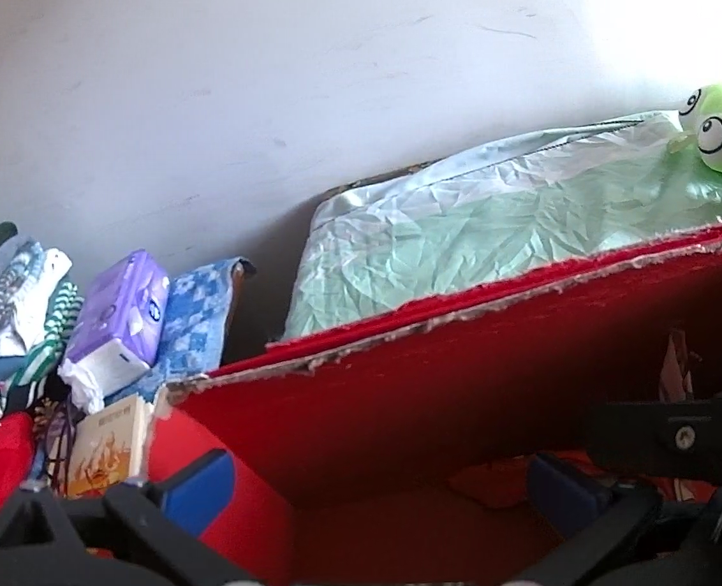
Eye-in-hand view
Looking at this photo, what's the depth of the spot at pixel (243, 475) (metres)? 0.220
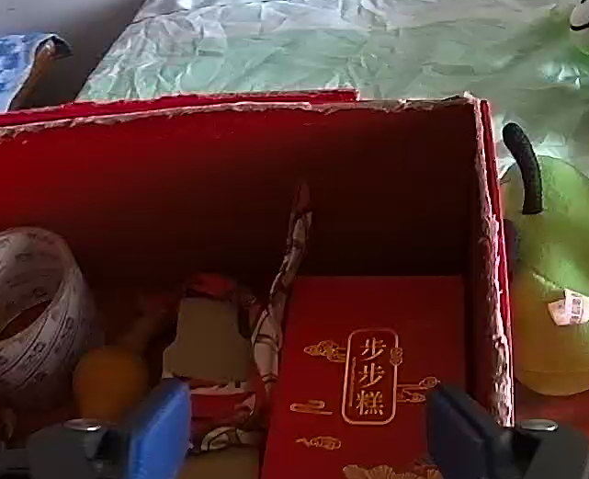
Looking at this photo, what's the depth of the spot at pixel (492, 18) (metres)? 0.533
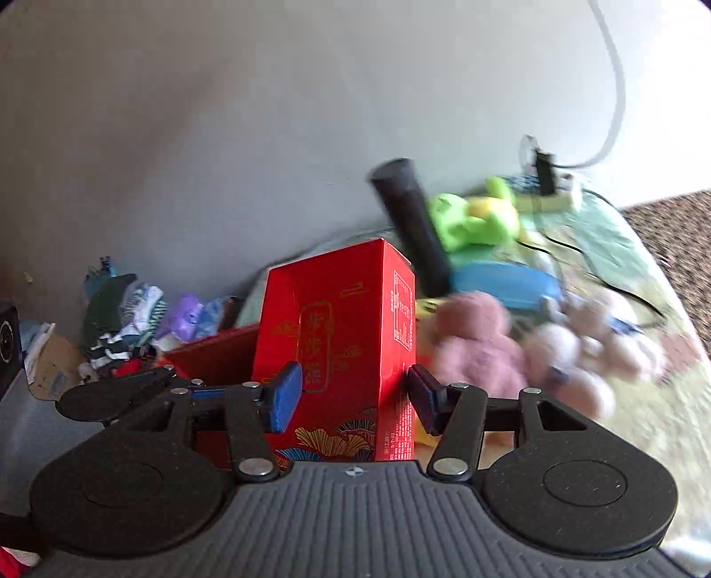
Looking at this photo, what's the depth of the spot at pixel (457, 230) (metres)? 0.525
